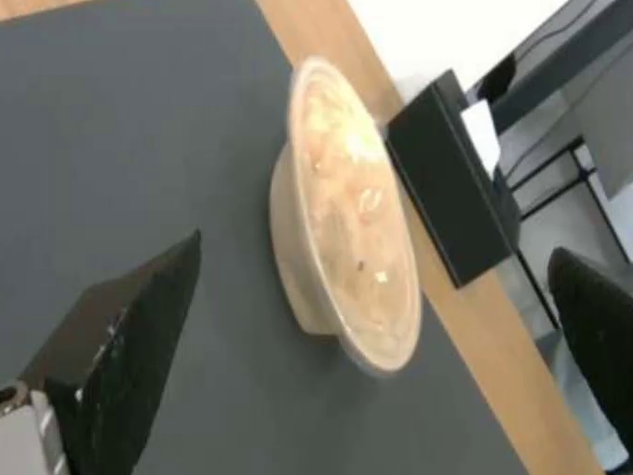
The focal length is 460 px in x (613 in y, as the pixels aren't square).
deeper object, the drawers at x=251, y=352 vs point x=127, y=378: not in frame
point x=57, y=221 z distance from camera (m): 0.251
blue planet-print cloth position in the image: no blue planet-print cloth in view
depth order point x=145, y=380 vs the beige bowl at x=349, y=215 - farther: beige bowl at x=349, y=215
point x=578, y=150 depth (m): 2.555
